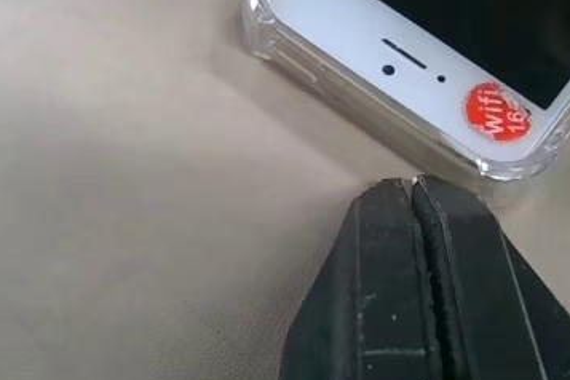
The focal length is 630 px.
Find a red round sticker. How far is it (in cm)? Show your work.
Pixel: (498, 115)
Edges: (470, 92), (519, 138)
Span in pixels = √((519 − 470)² + (138 − 92)²) = 67 px
Real span ≈ 1.1 cm
Distance from the camera = focal length × real span ÷ span in pixels = 630 × 1.1 ÷ 67 = 10.3 cm
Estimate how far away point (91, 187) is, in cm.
9.7
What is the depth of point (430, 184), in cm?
11.0
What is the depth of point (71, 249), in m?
0.099
